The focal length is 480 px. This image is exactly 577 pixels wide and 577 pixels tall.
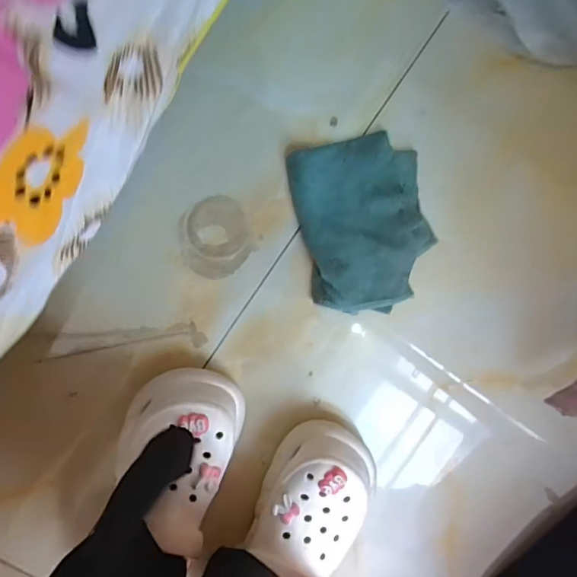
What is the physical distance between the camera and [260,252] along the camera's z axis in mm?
477

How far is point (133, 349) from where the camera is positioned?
0.48 meters

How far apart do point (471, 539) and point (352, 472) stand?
20.5 cm

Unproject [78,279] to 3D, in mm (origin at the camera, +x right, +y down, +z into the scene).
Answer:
(-202, -8, 461)

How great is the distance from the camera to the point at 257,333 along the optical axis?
48.8 cm

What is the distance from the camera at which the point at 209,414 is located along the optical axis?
0.43 meters

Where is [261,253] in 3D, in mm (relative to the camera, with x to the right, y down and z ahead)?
(-27, -35, 478)

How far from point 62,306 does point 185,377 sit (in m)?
0.14

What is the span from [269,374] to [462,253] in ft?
0.78

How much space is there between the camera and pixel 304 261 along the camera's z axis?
47.8 centimetres

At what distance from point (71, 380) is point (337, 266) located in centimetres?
28.7

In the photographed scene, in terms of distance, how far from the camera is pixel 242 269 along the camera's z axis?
0.48 metres

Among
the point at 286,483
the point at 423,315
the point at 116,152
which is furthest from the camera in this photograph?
the point at 423,315

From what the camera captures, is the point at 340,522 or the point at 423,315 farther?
the point at 423,315

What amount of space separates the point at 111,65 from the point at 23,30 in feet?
0.13

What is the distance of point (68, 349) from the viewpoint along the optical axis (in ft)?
1.55

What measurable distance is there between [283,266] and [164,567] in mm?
285

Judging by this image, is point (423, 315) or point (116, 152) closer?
point (116, 152)

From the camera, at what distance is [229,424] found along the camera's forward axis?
0.44m

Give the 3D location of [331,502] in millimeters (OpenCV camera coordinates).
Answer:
(40, 201, 447)

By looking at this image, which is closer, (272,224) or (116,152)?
(116,152)

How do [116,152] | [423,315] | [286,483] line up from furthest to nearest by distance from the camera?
[423,315] → [286,483] → [116,152]

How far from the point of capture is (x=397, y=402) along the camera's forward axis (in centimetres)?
50.6
